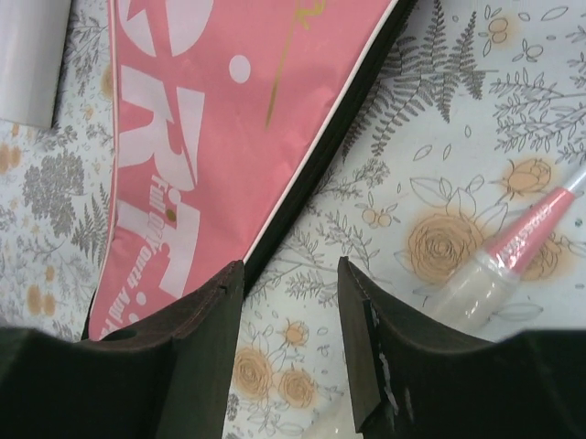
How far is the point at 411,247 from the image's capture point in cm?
21.5

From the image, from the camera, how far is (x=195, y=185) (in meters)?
0.27

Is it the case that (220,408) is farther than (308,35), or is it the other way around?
(308,35)

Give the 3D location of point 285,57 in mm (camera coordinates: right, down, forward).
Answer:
(-5, -96, 206)

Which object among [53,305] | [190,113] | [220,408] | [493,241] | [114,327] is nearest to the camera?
[220,408]

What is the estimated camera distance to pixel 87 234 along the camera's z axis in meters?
0.40

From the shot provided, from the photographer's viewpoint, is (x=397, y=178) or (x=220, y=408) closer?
(x=220, y=408)

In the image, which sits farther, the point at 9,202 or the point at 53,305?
the point at 9,202

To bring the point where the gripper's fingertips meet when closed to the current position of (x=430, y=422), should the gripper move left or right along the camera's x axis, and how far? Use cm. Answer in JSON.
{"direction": "right", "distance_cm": 2.3}

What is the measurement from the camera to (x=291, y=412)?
257mm

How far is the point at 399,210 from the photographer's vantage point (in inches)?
8.60

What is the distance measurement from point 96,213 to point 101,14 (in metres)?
0.22

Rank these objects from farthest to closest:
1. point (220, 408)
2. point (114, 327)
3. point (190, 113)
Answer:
point (114, 327), point (190, 113), point (220, 408)

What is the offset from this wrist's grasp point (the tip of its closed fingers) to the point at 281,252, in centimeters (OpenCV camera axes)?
(-0.7, 0.2, 11.4)

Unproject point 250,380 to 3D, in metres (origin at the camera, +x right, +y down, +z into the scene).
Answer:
(-0.033, 0.121, 0.277)

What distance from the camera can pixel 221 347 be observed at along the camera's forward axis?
104 millimetres

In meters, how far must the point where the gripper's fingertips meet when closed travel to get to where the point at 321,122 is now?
0.10

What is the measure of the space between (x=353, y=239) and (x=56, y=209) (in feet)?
1.28

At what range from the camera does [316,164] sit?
0.720ft

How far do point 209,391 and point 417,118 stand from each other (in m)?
0.19

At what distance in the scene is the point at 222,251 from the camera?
26.8cm

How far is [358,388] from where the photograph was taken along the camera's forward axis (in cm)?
10.4

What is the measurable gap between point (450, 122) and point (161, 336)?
0.19 m

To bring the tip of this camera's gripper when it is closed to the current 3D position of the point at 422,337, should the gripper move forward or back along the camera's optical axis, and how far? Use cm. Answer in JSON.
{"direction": "back", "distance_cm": 7.6}

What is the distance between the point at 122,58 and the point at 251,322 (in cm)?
22.9

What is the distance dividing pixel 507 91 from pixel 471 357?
194 mm

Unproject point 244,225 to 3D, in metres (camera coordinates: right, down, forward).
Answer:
(-0.034, 0.001, 0.255)
